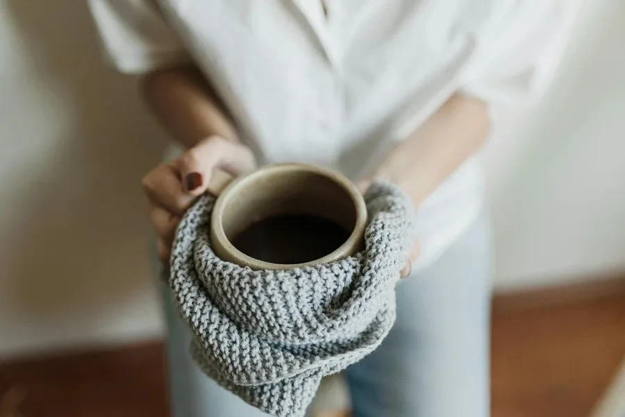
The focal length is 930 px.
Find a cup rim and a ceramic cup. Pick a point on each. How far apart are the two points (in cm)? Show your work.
Cup rim: pixel (288, 168), depth ≈ 59.3 cm
Ceramic cup: pixel (284, 201), depth ≈ 60.8 cm
Gap across the image ≈ 2.1 cm
Depth gap = 60.8 - 59.3 = 1.5 cm
Straight-line distance = √(gap across the image² + depth gap²) = √(2.1² + 1.5²) = 2.6 cm
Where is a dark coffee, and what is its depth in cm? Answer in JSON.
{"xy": [290, 238], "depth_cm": 60.5}
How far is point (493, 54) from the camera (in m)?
0.675
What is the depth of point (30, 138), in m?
0.801
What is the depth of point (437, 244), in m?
0.718
